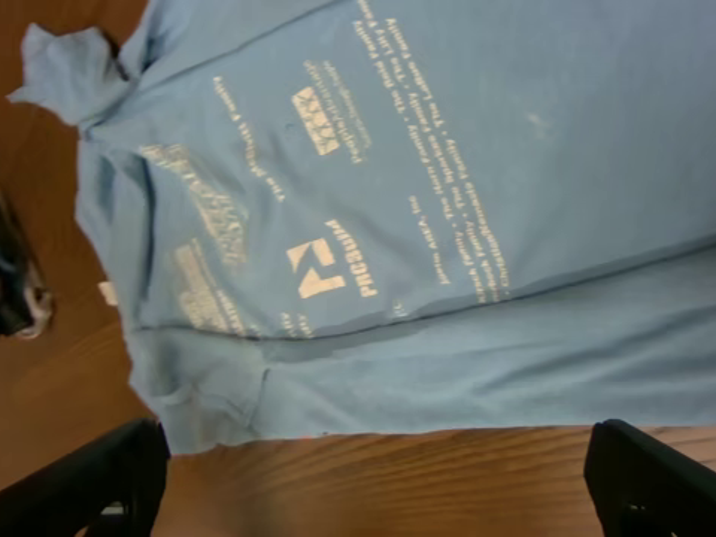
> Where along the depth axis is pixel column 476, row 416, counting from the camera (mm)?
303mm
> Does pixel column 372, row 211 appear deeper in the image than pixel column 621, row 308?
Yes
> If I'm looking through this camera, how far away is pixel column 640, row 91 (mm)?
194mm
> Distance between pixel column 649, row 291 and pixel column 476, row 416 please
Report lengths in mm.
133mm
> What is the true 3D distance from pixel column 621, row 308 to pixel column 27, row 190 (mm)?
614mm
> Estimate the camera's range to pixel column 48, row 123. Report lengths in mm.
483mm
> How far back from the lens is pixel column 649, row 291 (mm)?
219mm
> What's the depth of pixel column 27, row 190 in this frame (mm)?
562mm
